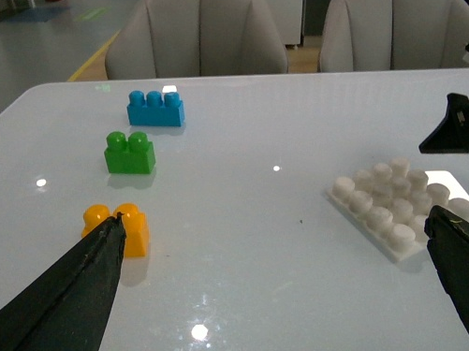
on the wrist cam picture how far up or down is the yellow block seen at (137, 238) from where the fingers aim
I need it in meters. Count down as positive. 0.230
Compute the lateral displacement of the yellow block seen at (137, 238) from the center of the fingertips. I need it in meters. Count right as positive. -0.110
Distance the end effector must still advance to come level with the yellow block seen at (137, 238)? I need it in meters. 0.213
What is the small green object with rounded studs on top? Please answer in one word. Block
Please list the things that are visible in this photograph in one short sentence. Blue, green, orange and white studded blocks, a white table, gray chairs and black gripper fingers are visible.
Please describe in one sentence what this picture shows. The picture shows four studded toy blocks in different colors spread across a glossy white table, with gray chairs behind it and dark gripper fingers at the left and right edges.
